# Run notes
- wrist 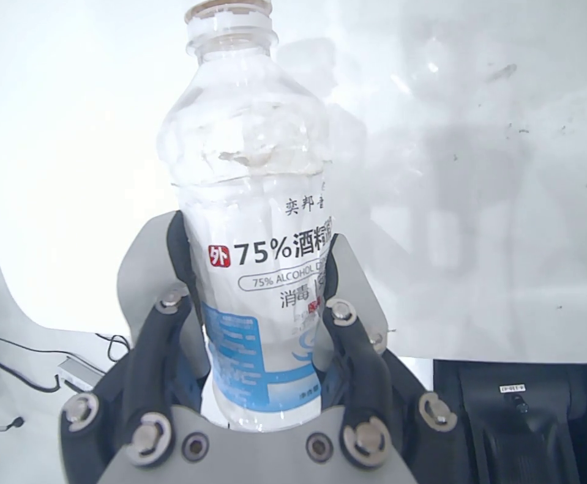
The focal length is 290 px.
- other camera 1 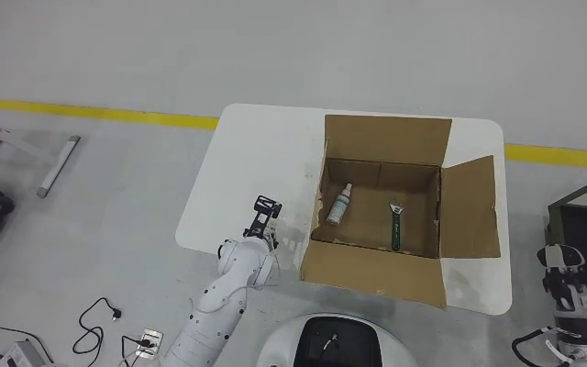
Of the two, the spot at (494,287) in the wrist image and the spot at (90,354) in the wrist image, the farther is the spot at (90,354) in the wrist image.
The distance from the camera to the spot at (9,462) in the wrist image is 180 cm.
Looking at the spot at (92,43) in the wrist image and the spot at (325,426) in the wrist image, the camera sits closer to the spot at (325,426) in the wrist image.
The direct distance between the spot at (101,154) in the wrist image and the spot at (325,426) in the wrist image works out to 22 cm.
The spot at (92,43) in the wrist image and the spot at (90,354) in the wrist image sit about 142 cm from each other.
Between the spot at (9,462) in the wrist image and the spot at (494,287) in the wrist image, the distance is 321 cm.
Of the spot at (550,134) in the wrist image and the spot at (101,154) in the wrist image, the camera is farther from the spot at (101,154) in the wrist image.
